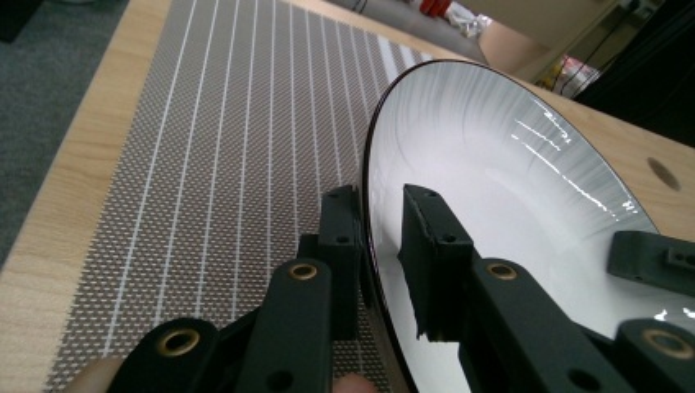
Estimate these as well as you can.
Give the depth of the spot at pixel [605, 213] relative to the camera. Measure in inches. Answer in JSON.
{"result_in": 7.4}
Check: the plate near [492, 164] nearer than 10 inches to camera? Answer in JSON.
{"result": true}
Is the spot at pixel [635, 239] nearer to the point the photo was taken from than the spot at pixel [422, 213]? Answer in JSON.
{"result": false}
Depth of the spot at pixel [602, 287] from the viewer? Measure in inches. Answer in JSON.
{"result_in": 6.8}
Report the depth value at the spot at pixel [20, 205]. Measure in inches. Answer in JSON.
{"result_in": 27.2}
